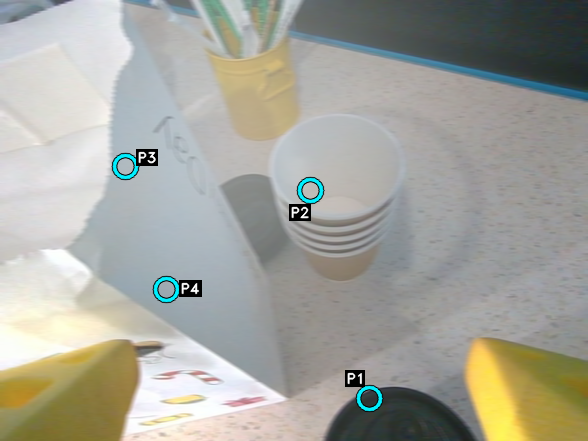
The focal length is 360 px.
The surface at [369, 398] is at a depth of 20.6 centimetres.
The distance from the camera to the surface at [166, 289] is 11.3 centimetres.
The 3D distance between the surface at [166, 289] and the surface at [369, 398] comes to 14.8 centimetres.
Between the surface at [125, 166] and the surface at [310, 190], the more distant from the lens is the surface at [310, 190].
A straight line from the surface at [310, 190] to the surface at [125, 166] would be 21.7 centimetres long.
